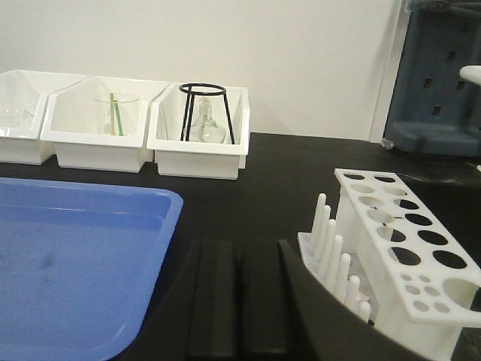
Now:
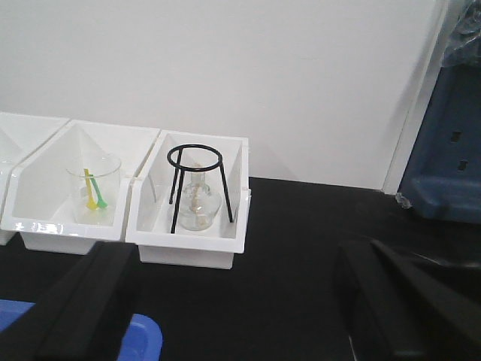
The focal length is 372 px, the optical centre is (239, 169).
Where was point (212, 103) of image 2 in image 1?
[215, 63]
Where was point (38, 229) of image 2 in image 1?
[72, 140]
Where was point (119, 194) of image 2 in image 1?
[141, 111]
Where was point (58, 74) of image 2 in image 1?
[81, 41]
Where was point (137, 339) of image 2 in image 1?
[162, 206]
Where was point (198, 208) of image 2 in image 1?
[206, 135]
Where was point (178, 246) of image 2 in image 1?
[191, 150]
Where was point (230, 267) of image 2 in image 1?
[236, 177]
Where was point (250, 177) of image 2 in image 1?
[250, 133]
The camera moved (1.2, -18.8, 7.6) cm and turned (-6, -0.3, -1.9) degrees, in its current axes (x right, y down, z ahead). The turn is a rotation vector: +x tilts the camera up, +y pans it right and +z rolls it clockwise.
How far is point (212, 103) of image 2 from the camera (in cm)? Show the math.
Same point in image 1: (215, 63)
Lens distortion: small
With the camera's turn undone = (215, 63) rotated by (6, 0.3, 1.9) degrees = (220, 19)
Shift in y = 19 - 103 = -84 px
Pixels from centre = 19 - 169 = -150 px
Depth = (focal length * move down - pixels from centre * move ahead) / shift = (372 * (-18.8) - (-150) * 7.6) / (-84) = (-6993.6 - (-1140)) / (-84) = -5853.6 / (-84) = 69.7 cm
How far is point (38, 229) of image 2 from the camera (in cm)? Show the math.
Same point in image 1: (72, 140)
Lens distortion: small
With the camera's turn undone = (72, 140) rotated by (6, 0.3, 1.9) degrees = (74, 95)
Shift in y = 95 - 229 = -134 px
Pixels from centre = 95 - 169 = -74 px
Depth = (focal length * move down - pixels from centre * move ahead) / shift = (372 * (-18.8) - (-74) * 7.6) / (-134) = (-6993.6 - (-562.4)) / (-134) = -6431.2 / (-134) = 48.0 cm
